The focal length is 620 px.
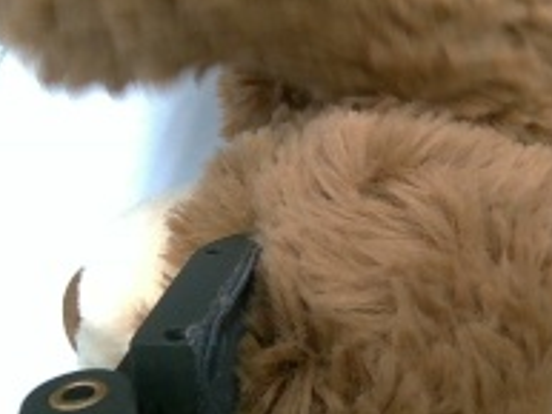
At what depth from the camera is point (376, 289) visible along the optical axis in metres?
0.087

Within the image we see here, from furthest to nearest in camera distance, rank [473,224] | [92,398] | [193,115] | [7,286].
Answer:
[193,115], [7,286], [473,224], [92,398]

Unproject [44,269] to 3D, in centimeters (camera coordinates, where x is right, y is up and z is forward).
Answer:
(-8.4, -2.4, 24.2)

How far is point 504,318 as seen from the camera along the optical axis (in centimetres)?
8.2

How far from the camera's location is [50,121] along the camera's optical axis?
0.281 m

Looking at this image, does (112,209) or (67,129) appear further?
(67,129)

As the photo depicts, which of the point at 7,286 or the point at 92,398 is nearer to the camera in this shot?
the point at 92,398

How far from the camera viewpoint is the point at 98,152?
267 millimetres

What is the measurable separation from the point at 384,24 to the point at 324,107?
0.067 feet

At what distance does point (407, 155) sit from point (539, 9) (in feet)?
0.121

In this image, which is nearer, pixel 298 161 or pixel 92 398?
pixel 92 398

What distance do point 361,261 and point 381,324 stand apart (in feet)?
0.033

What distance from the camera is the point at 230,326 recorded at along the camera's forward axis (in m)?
0.084

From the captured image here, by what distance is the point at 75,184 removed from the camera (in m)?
0.260

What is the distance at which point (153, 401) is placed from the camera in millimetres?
73

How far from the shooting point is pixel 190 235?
11.8 centimetres

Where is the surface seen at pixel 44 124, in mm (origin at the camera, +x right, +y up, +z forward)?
(-96, 35, 281)

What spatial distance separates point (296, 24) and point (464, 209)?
5.9 cm

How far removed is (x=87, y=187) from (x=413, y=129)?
18.0 centimetres

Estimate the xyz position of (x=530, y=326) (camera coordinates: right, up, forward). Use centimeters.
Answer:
(3.6, -1.7, 8.2)

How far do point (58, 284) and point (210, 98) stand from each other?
9.5 centimetres

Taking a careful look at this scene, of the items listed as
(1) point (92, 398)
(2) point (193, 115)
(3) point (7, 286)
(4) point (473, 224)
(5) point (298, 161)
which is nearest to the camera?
(1) point (92, 398)

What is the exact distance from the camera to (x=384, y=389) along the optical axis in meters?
0.082
